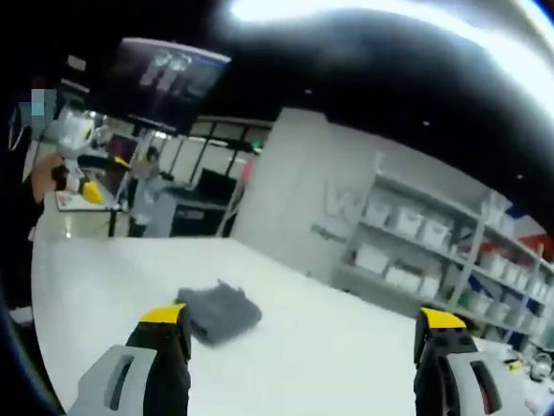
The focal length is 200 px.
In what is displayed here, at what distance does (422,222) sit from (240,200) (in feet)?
8.750

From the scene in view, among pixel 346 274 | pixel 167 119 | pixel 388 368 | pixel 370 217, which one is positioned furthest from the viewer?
pixel 346 274

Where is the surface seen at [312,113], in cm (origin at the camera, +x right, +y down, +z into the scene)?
(55.4, -159.0, 303.3)

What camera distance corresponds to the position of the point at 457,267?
6.242ft

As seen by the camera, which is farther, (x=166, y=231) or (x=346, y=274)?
(x=346, y=274)

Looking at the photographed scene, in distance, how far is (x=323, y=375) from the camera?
0.335 m

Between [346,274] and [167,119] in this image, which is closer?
[167,119]

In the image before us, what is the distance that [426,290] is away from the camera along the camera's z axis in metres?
1.783

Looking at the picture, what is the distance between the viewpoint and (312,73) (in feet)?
7.259

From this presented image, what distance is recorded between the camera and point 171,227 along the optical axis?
7.200 feet

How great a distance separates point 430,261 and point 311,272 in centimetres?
180.5

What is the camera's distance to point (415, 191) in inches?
75.12

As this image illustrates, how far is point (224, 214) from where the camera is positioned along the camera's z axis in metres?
3.003

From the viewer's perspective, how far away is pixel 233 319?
15.75 inches

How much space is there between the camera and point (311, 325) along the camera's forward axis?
0.565 metres

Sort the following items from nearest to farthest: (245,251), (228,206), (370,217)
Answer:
(245,251) → (370,217) → (228,206)

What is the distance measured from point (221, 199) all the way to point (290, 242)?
56.13 inches

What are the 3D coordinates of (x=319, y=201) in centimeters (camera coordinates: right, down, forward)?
(61.9, -9.1, 284.8)

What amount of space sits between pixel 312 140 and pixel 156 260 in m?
2.868

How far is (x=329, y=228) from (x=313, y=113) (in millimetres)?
1902

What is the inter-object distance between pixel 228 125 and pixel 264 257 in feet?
12.832

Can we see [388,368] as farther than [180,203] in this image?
No

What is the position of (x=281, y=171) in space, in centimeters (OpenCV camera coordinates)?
(6.2, -56.4, 307.6)
